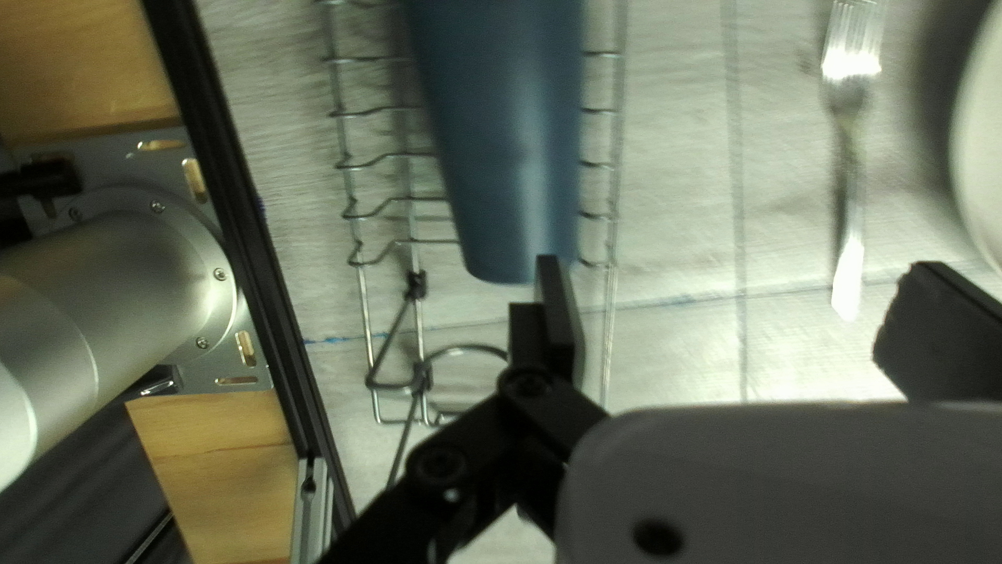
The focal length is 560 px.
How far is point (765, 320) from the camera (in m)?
0.362
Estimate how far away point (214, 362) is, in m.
0.395
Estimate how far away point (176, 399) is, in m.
0.416
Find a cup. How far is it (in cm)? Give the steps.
Location: (507, 136)
Edge pixels: (434, 142), (580, 142)
Size in the image = 580 - 434 = 146 px
Real size ≈ 6.8 cm
Depth = focal length * real size / size in the image = 560 * 6.8 / 146 = 26.1 cm
